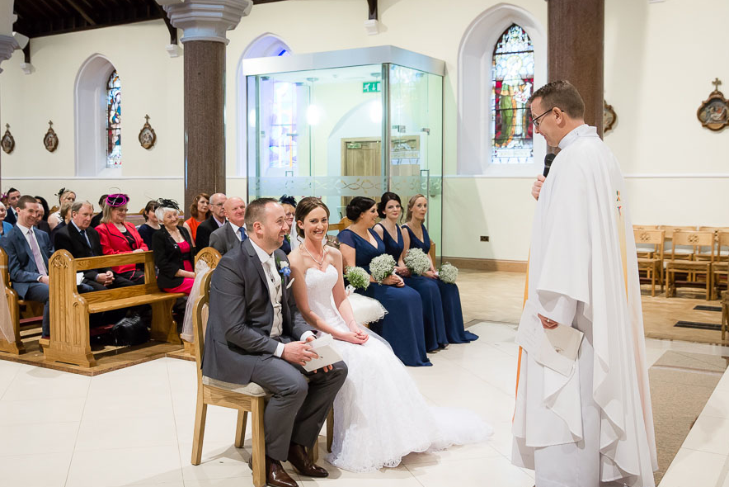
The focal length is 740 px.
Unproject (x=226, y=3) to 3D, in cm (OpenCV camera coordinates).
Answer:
(-138, -239, 731)

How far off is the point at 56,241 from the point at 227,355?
11.6 ft

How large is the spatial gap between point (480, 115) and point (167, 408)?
9102mm

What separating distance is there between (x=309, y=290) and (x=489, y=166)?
29.4 feet

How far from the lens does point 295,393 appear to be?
3.45m

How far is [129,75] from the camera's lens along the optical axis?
1548cm

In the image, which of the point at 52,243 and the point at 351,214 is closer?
the point at 351,214

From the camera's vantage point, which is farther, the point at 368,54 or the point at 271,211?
the point at 368,54

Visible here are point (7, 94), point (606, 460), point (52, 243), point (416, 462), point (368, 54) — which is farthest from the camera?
point (7, 94)

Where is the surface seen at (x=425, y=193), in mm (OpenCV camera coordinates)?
(995, -809, 11993)

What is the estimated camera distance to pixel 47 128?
16.8m

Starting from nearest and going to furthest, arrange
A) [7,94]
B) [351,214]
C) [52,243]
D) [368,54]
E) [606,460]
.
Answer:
[606,460], [351,214], [52,243], [368,54], [7,94]

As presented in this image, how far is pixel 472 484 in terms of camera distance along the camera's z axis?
359 centimetres

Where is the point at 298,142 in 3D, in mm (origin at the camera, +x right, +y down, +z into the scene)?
(-969, -1492, 10870)

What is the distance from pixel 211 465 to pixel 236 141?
37.2 feet

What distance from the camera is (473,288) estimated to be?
10427mm

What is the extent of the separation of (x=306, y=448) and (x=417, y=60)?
8.69m

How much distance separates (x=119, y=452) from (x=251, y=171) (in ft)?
23.9

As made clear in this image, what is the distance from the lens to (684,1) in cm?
1069

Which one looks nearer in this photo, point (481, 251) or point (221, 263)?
point (221, 263)

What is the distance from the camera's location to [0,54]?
393 inches

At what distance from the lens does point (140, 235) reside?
7.20 m

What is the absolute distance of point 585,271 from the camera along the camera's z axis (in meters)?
3.07
